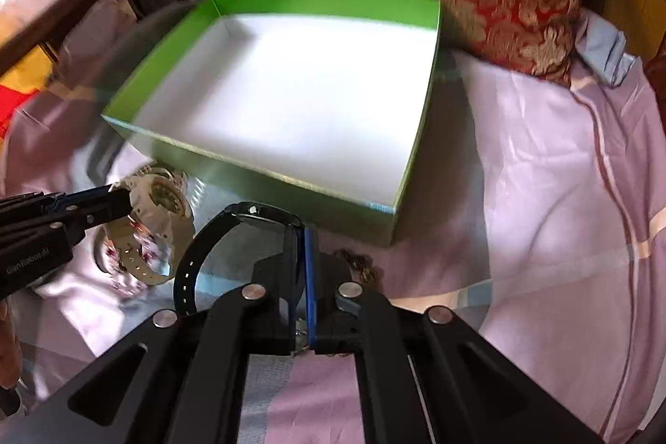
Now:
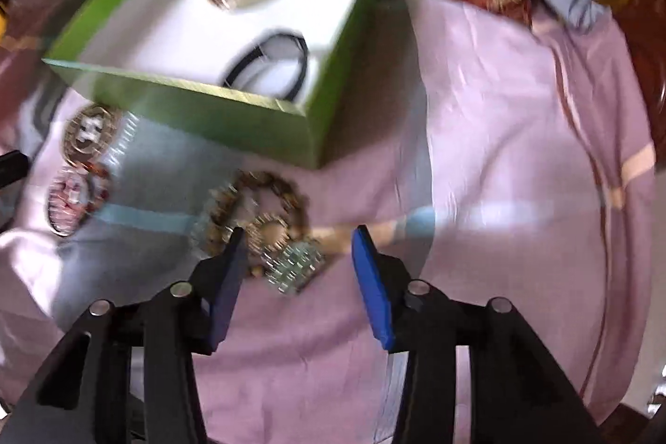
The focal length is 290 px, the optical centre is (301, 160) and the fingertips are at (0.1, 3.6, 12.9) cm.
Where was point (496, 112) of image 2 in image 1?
[543, 185]
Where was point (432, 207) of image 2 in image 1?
[490, 278]
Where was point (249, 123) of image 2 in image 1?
[330, 208]
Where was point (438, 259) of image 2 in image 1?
[492, 321]
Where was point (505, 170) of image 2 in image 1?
[551, 238]
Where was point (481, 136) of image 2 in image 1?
[531, 209]
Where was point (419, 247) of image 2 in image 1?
[478, 313]
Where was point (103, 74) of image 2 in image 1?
[169, 142]
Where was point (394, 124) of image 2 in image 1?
[455, 202]
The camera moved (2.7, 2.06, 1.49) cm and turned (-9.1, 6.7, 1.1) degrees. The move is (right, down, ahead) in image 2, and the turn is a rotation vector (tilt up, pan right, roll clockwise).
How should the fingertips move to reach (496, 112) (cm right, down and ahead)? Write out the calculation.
Match in image 1: (543, 185)
Lens distortion: too large to triangulate
Depth ≈ 16.5 cm
Right of the camera ≈ 13.4 cm
Down from the camera ≈ -3.3 cm
From the fingertips = (right, down, depth) - fingertips = (13.4, -3.3, 16.5) - (0.1, 3.6, 12.9) = (13.3, -6.9, 3.6) cm
If I closed now, would that point be between the fingertips? no
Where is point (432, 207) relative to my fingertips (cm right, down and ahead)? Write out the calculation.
Match in image 1: (490, 278)
Lens distortion: too large to triangulate
Depth ≈ 14.2 cm
Right of the camera ≈ 7.0 cm
Down from the camera ≈ 2.5 cm
From the fingertips = (right, down, depth) - fingertips = (7.0, 2.5, 14.2) - (0.1, 3.6, 12.9) = (6.9, -1.1, 1.3) cm
If I closed now, would that point be between the fingertips? no
